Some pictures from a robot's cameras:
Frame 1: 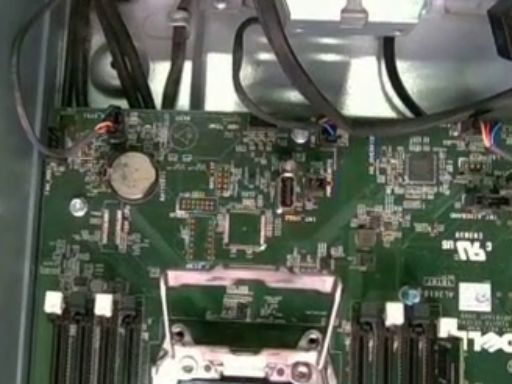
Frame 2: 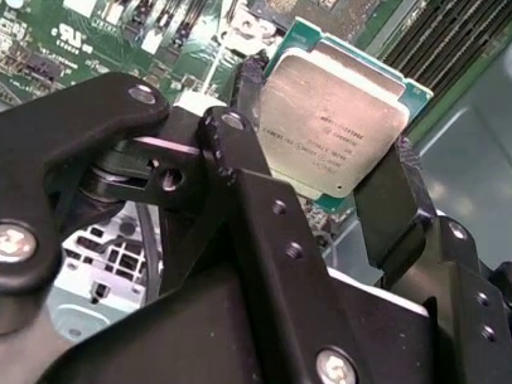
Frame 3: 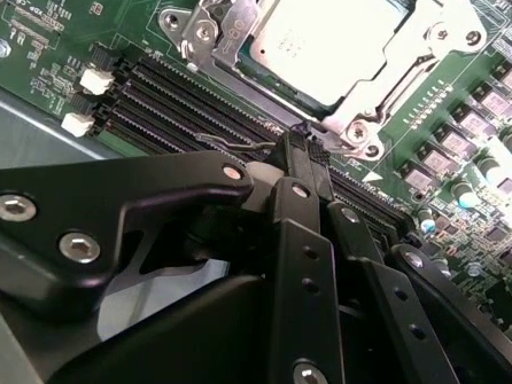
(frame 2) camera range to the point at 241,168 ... 4 inches
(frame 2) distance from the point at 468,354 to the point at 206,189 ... 2 inches
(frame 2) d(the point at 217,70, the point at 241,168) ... 6 inches
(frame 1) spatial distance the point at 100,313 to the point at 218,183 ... 3 inches
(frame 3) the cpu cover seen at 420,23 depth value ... 6 inches
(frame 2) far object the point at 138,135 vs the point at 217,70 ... The point at 217,70
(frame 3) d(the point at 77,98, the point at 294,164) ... 3 inches
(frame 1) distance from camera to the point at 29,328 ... 10 inches
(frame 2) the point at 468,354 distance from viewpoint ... 3 inches
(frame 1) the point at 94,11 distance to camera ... 11 inches
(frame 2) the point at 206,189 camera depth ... 4 inches
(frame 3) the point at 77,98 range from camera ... 7 inches
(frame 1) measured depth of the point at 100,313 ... 9 inches
